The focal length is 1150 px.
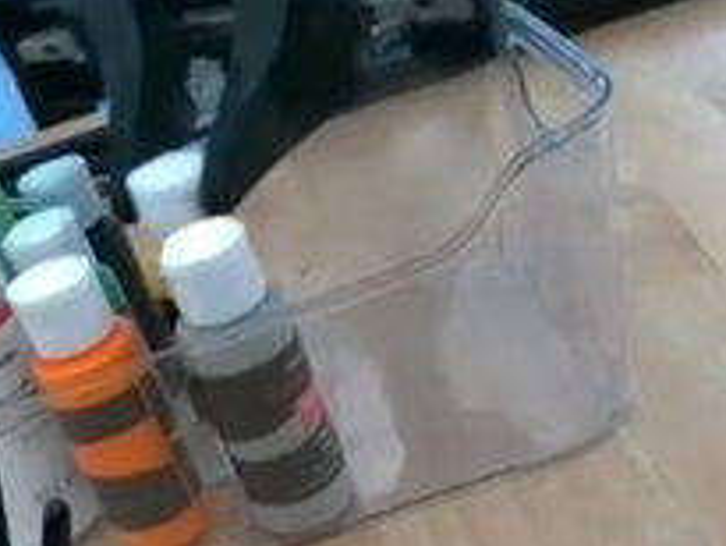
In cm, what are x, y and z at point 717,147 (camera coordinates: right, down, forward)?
(15.3, -5.3, 52.9)

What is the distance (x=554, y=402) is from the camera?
0.360 metres

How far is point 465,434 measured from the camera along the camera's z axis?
358mm

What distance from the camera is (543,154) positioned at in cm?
32.3

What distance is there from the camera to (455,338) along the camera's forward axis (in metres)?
0.342

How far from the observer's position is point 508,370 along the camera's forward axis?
0.351 meters

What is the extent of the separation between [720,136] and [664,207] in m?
0.063

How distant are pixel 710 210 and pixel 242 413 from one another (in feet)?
0.757

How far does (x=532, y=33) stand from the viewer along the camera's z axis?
0.394 m

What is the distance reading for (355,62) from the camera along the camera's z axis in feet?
1.289

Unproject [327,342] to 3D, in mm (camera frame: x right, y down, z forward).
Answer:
(-11, 21, 335)

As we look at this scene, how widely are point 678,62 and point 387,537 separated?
0.365 m

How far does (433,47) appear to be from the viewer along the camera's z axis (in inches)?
15.37

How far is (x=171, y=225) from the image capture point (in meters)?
0.358

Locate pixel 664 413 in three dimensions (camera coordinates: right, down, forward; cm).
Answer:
(9.6, 4.6, 37.6)

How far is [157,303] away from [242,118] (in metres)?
0.063

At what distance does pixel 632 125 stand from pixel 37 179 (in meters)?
0.292
